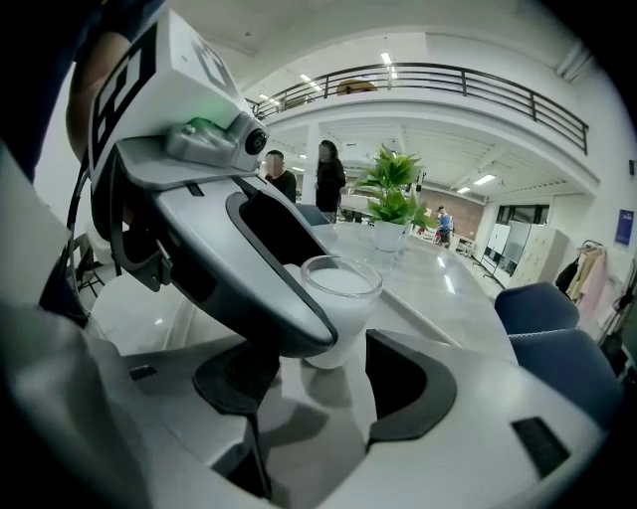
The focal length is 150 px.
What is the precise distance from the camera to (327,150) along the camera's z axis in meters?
1.528

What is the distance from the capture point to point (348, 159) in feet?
7.718

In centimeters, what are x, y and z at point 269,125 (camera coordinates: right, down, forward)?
(-128.1, -333.0, 300.4)

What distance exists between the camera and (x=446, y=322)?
18.5 centimetres

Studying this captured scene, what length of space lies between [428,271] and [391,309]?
0.931ft

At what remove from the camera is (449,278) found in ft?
1.106

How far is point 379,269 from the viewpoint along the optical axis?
1.121 feet

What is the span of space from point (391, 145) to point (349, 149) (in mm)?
1715

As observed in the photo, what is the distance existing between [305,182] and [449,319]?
3.339m

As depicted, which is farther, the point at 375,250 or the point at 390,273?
the point at 375,250

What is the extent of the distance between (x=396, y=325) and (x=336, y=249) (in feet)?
1.008

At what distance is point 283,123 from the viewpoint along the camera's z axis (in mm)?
2779

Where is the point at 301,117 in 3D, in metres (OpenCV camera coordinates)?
(-0.392, -2.941, 2.502)

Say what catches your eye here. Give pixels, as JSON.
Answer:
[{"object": "cup", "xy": [340, 293]}]

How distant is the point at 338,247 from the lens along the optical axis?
463mm

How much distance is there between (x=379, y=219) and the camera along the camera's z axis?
1.475ft

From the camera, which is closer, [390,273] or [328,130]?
[390,273]
